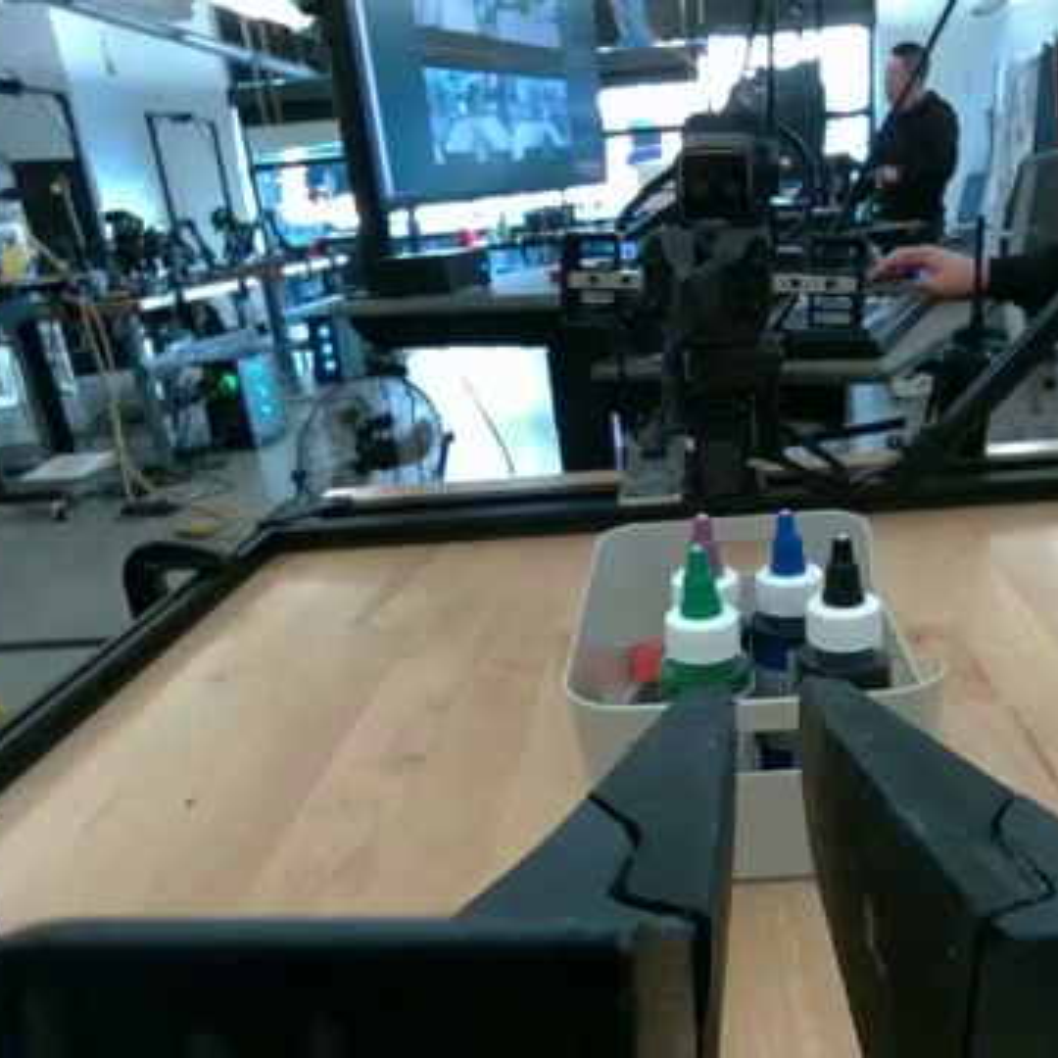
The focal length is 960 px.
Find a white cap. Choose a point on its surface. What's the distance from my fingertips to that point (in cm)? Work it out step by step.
Where the fingertips would meet: pixel (757, 705), depth ≈ 11.0 cm
White cap: pixel (703, 642), depth ≈ 34.3 cm
Forward = object depth - fingertip depth = 34.3 - 11.0 = 23.3 cm
Right of the fingertips ≈ 0.2 cm
Down from the fingertips ≈ 1.8 cm
Total distance = √(forward² + right² + down²) = √(23.3² + 0.2² + 1.8²) = 23.4 cm
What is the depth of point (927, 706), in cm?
33.4
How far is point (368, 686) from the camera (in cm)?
53.1
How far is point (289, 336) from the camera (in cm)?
460.8
